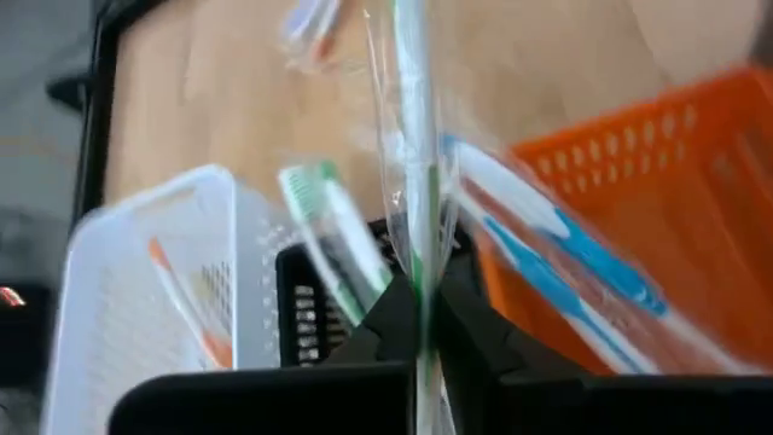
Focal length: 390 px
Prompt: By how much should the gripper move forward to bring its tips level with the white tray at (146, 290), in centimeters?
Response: 14.9

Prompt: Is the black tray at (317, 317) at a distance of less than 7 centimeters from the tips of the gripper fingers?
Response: Nope.

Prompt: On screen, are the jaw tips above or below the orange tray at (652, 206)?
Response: Below.

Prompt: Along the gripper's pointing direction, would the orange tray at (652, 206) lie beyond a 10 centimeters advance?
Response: Nope.

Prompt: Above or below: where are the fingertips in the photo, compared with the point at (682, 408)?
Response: Above.

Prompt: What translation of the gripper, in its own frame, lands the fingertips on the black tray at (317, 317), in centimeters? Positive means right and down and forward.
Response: [-5.1, 7.1, 9.2]

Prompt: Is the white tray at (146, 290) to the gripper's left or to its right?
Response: left

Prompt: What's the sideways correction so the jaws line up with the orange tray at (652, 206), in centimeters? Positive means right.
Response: 11.6

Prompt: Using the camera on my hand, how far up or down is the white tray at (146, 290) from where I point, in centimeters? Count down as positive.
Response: 8.7

